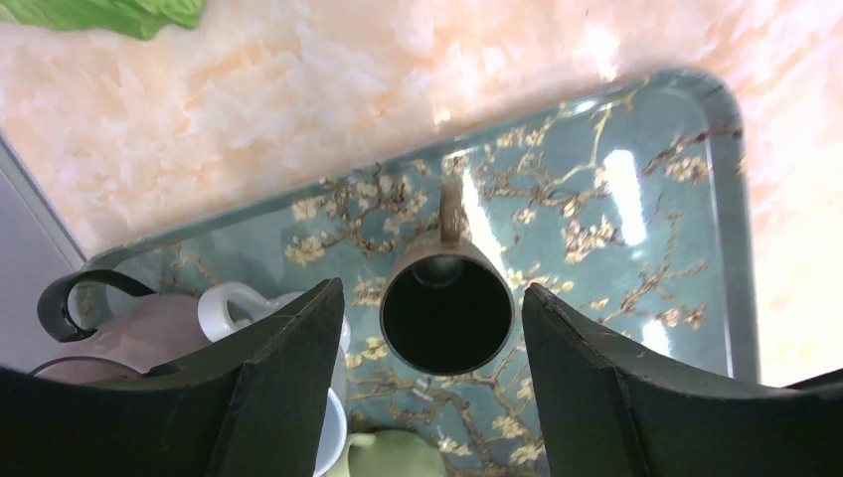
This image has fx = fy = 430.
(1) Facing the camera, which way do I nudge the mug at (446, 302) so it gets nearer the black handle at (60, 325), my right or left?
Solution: right
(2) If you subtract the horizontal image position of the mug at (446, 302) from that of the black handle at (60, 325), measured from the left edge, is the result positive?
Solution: no
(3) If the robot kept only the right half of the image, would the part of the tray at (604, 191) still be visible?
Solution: yes
